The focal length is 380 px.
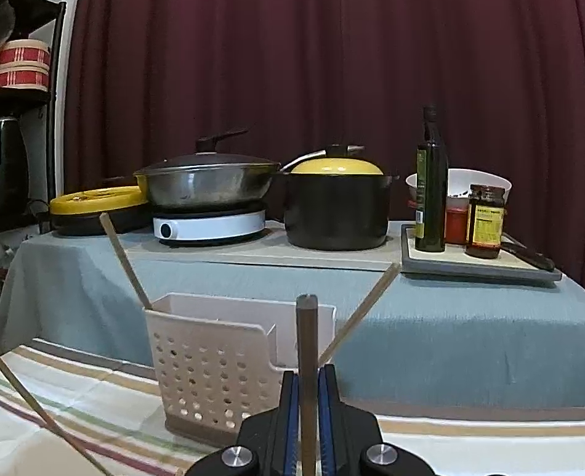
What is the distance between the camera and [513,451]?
303 mm

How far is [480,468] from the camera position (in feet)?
0.944

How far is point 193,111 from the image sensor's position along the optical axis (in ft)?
3.754

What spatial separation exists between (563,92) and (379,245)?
0.650 metres

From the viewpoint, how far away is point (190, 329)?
33.3 cm

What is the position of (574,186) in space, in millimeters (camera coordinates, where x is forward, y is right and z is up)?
(725, 675, 150)

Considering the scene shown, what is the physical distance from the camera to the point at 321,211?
0.708 metres

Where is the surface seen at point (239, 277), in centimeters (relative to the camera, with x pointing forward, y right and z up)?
(65.3, -9.3, -6.7)

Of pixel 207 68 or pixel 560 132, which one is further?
pixel 207 68

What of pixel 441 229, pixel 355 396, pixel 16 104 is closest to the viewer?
pixel 355 396

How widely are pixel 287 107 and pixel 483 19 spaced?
0.639 meters

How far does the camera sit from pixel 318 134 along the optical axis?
1118mm

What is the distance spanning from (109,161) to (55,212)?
18.84 inches

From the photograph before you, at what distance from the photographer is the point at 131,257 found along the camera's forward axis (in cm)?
73.0

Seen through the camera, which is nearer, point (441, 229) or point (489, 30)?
point (441, 229)

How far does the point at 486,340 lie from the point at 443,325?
72 mm

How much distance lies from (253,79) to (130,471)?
1.072m

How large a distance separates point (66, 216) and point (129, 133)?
52.2 centimetres

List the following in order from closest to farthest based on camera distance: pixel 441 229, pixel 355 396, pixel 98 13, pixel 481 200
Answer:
pixel 355 396
pixel 481 200
pixel 441 229
pixel 98 13

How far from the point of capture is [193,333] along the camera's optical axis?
33.2 cm

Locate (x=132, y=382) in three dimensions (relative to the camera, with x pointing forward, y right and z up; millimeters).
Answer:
(474, -231, -198)

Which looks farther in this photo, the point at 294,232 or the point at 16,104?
the point at 16,104

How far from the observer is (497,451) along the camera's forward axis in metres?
0.309
